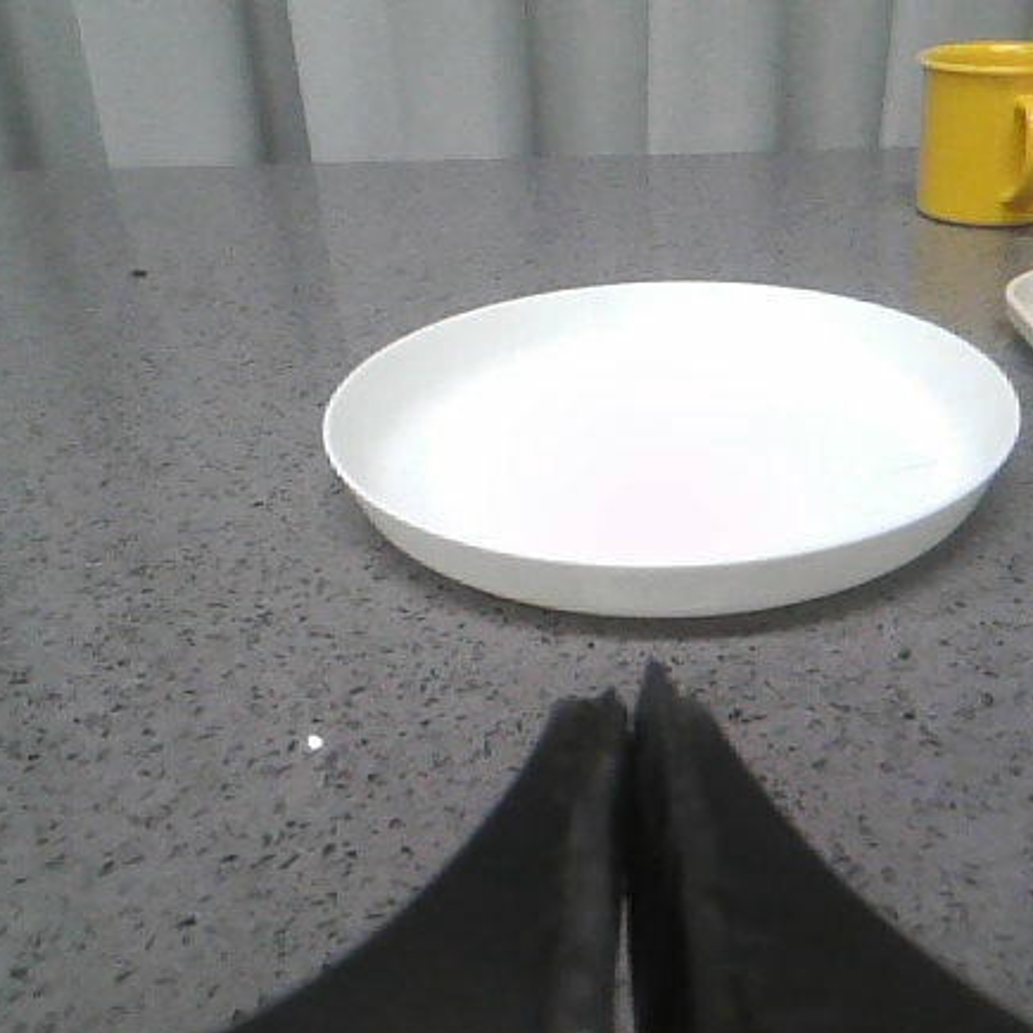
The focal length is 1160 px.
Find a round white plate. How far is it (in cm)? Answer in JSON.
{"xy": [670, 440], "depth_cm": 34.1}
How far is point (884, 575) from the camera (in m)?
0.272
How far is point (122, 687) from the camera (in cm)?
24.4
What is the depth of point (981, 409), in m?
0.316
